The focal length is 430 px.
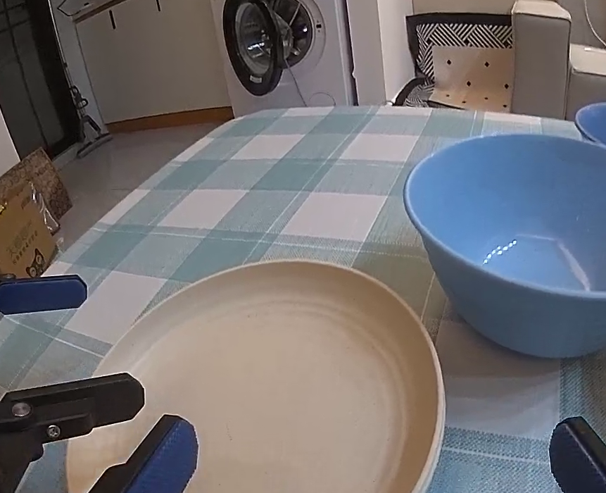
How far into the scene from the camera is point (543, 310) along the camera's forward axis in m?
0.170

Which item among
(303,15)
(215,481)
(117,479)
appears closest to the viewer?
(117,479)

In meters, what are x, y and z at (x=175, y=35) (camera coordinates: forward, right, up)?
(2.269, -0.796, 1.263)

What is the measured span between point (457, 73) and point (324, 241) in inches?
85.55

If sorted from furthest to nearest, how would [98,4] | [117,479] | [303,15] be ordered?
[98,4], [303,15], [117,479]

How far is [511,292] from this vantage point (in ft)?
0.562

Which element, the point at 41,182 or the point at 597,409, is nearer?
the point at 597,409

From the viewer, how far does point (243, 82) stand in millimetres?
2049

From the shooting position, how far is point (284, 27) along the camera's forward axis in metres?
1.862

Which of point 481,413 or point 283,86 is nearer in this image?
point 481,413

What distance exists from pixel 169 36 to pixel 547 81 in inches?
81.92

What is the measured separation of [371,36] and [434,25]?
52.1cm

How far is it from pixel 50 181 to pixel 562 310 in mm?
2248

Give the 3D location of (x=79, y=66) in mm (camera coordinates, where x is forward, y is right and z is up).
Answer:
(2720, -1727, 1380)

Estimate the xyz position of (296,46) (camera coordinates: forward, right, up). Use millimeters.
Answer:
(1896, -59, 958)

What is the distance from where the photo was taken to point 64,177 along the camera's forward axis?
245.9 cm

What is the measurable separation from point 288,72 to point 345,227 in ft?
6.100

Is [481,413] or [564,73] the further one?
[564,73]

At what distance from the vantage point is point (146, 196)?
0.511m

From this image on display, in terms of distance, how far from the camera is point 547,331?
183mm

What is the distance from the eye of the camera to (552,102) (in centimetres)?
125.4

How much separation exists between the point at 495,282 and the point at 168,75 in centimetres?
272.5

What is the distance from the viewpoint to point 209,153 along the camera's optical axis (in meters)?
0.571
